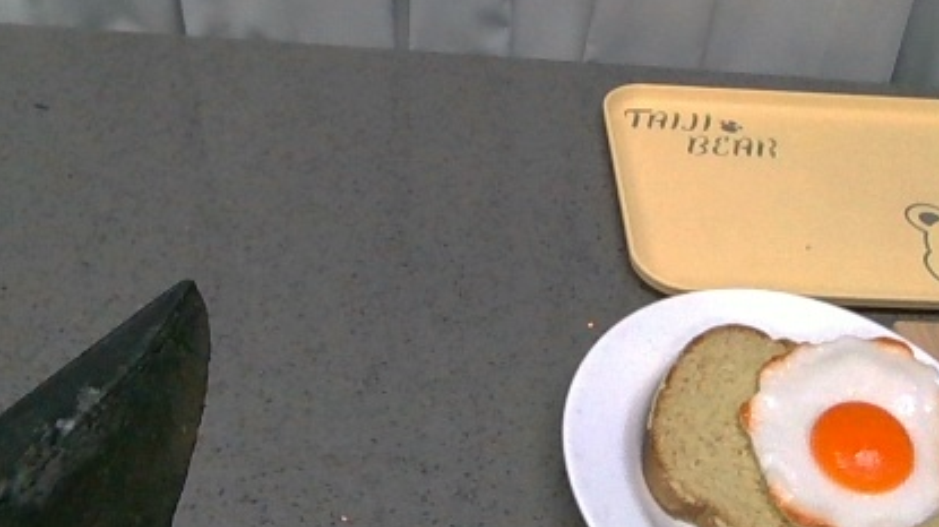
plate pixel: (623, 462)
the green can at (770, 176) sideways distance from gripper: not in this picture
